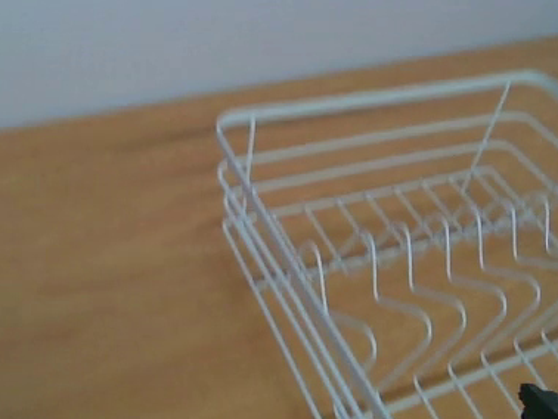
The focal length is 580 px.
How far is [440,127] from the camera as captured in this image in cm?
61.7

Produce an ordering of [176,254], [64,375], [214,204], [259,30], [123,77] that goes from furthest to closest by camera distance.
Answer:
1. [259,30]
2. [123,77]
3. [214,204]
4. [176,254]
5. [64,375]

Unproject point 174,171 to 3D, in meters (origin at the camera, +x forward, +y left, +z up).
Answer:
(0.504, 0.092, 0.033)

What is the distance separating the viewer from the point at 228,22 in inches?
21.80

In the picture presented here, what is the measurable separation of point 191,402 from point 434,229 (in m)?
0.27

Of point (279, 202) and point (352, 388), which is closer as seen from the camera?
point (352, 388)

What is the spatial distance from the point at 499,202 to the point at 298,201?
19.5 cm

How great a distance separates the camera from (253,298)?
42.6 cm

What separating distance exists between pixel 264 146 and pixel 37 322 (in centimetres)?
26.7

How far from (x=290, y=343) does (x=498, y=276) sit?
19.8cm

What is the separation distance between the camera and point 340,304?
0.44 metres

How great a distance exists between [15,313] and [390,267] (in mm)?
286

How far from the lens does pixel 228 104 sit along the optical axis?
0.59 meters

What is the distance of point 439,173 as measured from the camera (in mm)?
574

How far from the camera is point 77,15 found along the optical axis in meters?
0.47

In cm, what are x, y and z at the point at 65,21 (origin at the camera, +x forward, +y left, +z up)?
(46.8, 17.8, 15.7)

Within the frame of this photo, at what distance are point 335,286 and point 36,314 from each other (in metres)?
0.22

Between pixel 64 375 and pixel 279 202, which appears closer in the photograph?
pixel 64 375

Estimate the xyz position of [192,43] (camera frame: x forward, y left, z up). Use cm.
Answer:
(55.0, 8.3, 15.9)

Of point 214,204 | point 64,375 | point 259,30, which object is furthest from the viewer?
point 259,30

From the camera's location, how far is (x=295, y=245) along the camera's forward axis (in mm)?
471

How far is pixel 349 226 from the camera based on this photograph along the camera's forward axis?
498 millimetres

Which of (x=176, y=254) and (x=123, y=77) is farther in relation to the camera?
(x=123, y=77)
